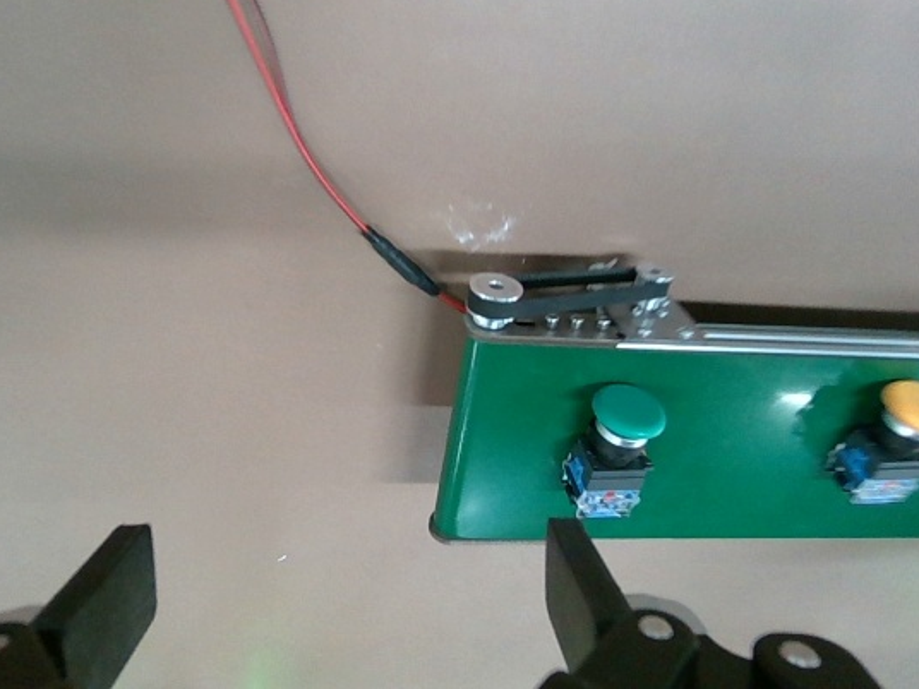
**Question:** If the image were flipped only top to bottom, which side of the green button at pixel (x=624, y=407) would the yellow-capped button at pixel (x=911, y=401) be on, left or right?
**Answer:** right

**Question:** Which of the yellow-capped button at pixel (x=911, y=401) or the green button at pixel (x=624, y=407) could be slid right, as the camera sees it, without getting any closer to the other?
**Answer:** the yellow-capped button

